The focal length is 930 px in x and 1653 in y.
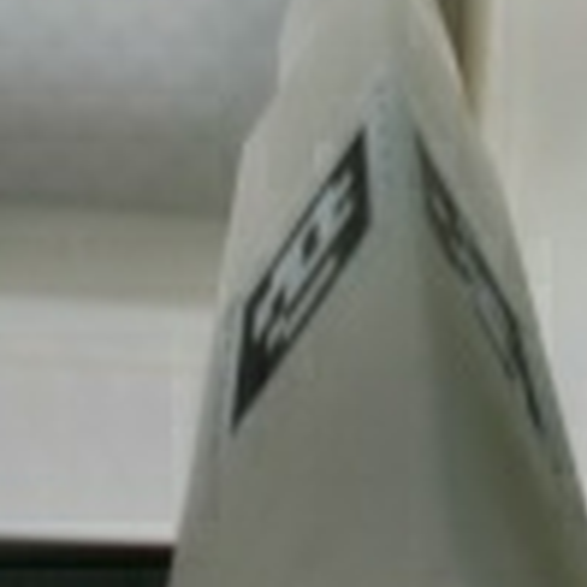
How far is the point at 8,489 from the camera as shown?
0.179 metres

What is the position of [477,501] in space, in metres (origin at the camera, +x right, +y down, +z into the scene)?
(0.013, 0.008, 0.064)

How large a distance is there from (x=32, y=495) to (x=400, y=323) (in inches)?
4.62

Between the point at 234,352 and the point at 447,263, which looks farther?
the point at 234,352

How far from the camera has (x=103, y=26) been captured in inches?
7.16

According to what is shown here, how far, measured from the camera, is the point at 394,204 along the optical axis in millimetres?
94

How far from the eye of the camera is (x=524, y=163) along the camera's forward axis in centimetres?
16.0

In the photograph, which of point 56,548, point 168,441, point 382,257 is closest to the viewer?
point 382,257

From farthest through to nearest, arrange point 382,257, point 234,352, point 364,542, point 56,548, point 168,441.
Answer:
point 56,548
point 168,441
point 234,352
point 382,257
point 364,542

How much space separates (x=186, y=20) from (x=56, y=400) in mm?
46

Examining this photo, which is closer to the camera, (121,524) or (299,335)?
(299,335)

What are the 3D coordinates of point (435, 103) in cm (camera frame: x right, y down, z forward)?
(1.8, -1.3, 11.5)

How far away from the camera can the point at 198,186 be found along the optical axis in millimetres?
189

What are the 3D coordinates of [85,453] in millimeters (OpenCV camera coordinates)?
(-38, 16, 177)

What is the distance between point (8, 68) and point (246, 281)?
0.289ft

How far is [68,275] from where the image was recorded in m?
0.174

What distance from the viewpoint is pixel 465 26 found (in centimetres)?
17.3

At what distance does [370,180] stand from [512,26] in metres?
0.062

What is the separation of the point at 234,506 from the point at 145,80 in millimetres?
105

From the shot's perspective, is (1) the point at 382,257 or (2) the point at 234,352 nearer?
(1) the point at 382,257

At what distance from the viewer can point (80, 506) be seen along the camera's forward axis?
0.591ft

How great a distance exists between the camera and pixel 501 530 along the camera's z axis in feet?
0.213
